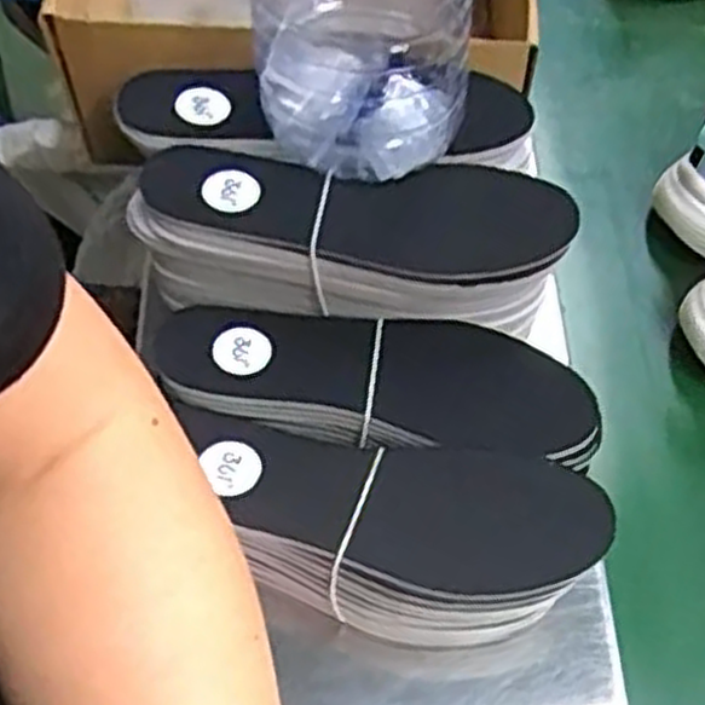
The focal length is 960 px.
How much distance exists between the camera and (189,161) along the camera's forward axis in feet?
1.656

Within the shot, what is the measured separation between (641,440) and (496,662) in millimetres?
189

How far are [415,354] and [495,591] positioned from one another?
0.135m

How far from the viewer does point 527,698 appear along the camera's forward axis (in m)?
0.420

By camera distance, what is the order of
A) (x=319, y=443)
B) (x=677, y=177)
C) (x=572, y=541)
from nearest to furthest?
(x=572, y=541) → (x=319, y=443) → (x=677, y=177)

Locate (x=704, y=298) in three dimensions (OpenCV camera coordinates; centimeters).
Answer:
(20.8, -3.2, 55.6)

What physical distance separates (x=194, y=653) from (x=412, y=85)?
354 mm

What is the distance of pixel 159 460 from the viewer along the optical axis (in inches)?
10.23

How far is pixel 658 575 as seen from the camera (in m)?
0.494

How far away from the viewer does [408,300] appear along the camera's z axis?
47.5cm

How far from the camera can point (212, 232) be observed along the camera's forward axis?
18.94 inches

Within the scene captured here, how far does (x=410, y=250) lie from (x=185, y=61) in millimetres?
168

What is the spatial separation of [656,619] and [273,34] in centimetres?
34.3

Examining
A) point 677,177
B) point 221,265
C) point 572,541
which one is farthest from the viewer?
point 677,177

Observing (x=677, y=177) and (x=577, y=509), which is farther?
(x=677, y=177)

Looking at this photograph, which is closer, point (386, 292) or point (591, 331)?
point (386, 292)

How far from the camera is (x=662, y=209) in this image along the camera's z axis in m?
0.623

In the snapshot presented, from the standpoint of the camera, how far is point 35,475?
24.6 centimetres

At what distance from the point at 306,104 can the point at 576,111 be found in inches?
11.86

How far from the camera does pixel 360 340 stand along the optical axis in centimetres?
48.9

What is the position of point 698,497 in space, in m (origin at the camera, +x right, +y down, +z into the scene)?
(0.197, 0.082, 0.522)

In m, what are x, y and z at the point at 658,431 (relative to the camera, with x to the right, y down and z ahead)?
(0.184, 0.047, 0.558)
